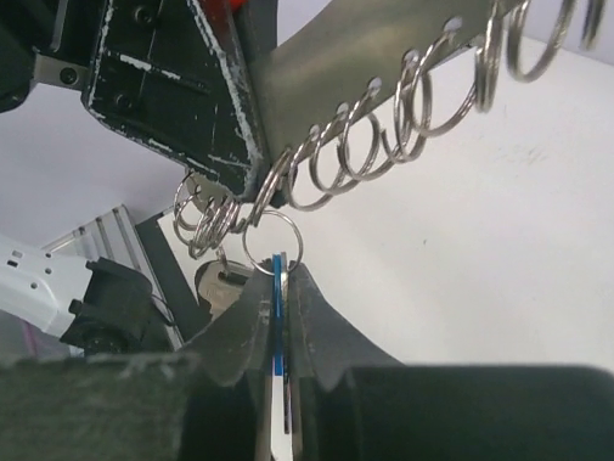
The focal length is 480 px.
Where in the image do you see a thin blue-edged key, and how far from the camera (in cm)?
(279, 291), 12.0 cm

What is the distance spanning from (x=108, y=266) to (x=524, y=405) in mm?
474

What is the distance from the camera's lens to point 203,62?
14.4cm

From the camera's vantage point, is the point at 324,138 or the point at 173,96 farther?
the point at 173,96

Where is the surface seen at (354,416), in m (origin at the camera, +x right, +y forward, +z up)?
(0.003, 0.036, -0.014)

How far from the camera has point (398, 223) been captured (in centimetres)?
60.7

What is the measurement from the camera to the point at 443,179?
642 mm

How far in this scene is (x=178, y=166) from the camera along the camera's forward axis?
76.4 cm

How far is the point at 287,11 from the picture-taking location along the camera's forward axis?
71.6cm

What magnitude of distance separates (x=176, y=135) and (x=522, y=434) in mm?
139

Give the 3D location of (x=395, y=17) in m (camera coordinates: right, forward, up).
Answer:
(0.020, 0.106, 0.048)

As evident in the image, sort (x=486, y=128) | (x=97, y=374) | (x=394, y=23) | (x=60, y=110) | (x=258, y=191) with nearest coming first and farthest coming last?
1. (x=97, y=374)
2. (x=394, y=23)
3. (x=258, y=191)
4. (x=60, y=110)
5. (x=486, y=128)

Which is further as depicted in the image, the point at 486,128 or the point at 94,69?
the point at 486,128

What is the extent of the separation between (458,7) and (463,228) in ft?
1.667

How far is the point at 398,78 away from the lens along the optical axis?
106 mm

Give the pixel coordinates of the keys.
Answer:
[214,282]

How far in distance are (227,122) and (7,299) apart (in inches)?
14.51

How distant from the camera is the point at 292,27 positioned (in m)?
0.735

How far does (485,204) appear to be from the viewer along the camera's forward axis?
59.5 cm
